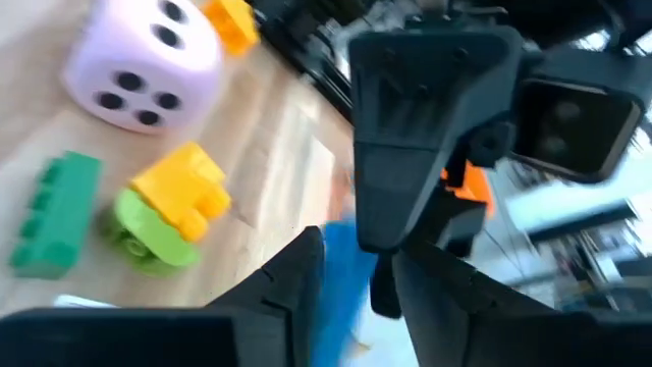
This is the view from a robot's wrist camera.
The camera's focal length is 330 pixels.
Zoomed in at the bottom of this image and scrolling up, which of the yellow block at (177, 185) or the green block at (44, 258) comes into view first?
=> the green block
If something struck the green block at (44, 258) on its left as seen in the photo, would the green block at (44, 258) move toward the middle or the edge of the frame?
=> the middle
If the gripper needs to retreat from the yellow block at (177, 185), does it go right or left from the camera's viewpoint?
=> right
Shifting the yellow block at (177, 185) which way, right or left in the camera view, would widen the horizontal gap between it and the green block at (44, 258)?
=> right
